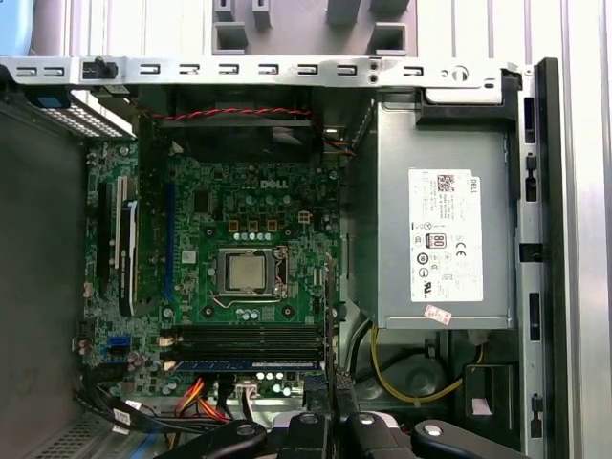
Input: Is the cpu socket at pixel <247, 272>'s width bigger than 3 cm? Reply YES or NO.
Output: YES.
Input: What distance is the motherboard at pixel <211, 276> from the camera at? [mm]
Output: ~357 mm.
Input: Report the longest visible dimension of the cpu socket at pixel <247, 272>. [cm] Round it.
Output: ~6 cm.
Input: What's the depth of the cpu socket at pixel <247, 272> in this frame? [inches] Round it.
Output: ~14 in.
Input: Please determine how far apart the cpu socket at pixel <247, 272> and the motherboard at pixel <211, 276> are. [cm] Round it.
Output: ~3 cm.
